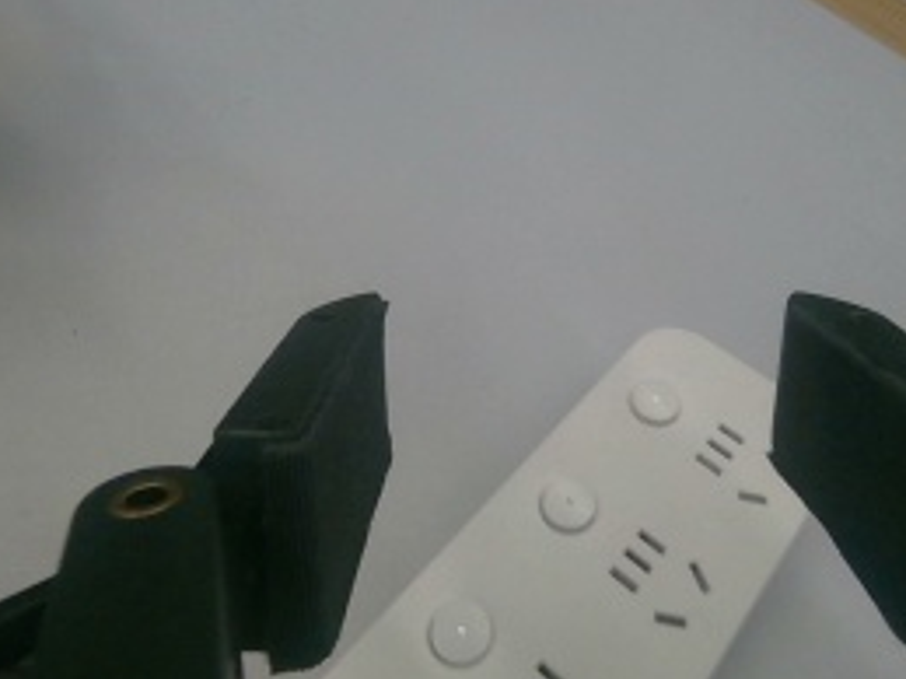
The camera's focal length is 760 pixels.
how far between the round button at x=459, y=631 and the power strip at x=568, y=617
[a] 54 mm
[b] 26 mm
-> [b]
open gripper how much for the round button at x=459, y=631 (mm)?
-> 14 mm.
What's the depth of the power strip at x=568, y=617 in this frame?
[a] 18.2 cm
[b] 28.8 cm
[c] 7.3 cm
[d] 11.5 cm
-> [a]
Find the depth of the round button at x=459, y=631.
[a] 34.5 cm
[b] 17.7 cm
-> [b]
